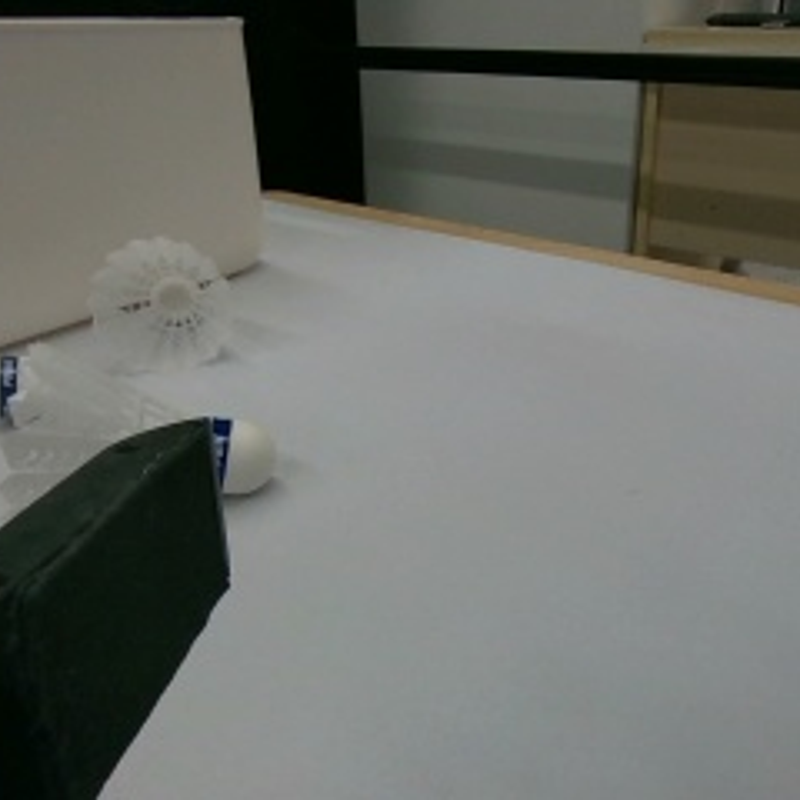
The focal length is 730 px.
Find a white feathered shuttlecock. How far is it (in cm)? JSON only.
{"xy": [161, 308], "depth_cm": 33.8}
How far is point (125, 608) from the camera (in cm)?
7.3
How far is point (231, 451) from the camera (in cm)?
24.4
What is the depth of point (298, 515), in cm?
24.4
